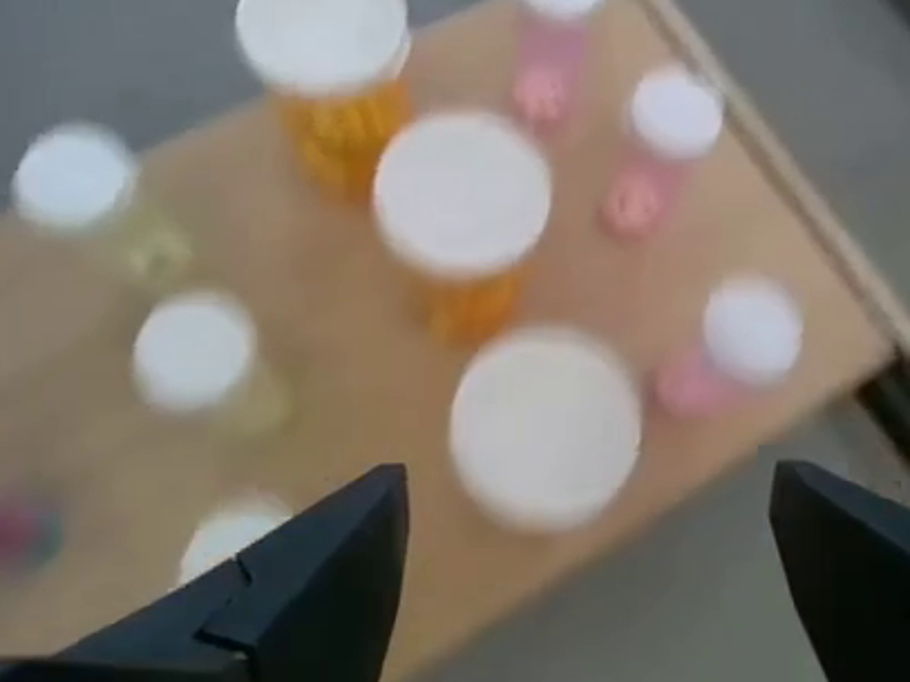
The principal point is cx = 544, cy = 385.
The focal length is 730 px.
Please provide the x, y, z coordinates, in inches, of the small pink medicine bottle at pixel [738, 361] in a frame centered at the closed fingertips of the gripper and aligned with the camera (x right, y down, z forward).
1.6, -1.0, 3.0
